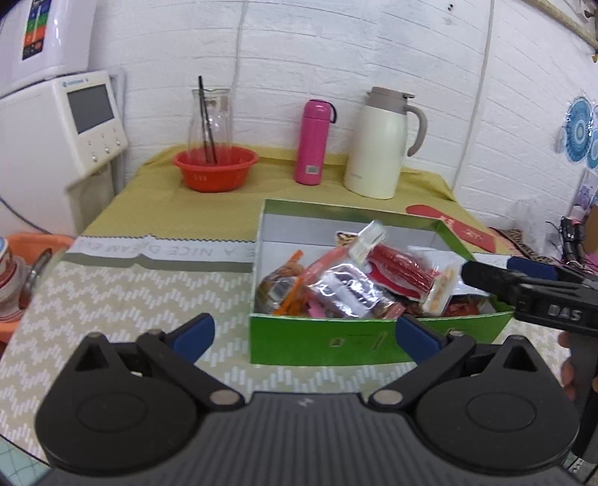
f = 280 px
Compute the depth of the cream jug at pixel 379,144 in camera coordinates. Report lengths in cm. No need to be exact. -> 58 cm
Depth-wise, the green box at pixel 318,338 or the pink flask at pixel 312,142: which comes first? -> the green box
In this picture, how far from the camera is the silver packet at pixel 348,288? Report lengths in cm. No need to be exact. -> 26 cm
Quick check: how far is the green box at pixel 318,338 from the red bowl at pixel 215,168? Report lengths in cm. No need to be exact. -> 39 cm
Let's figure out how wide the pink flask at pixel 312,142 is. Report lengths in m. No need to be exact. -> 0.06 m
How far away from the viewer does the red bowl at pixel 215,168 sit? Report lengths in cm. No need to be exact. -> 48 cm
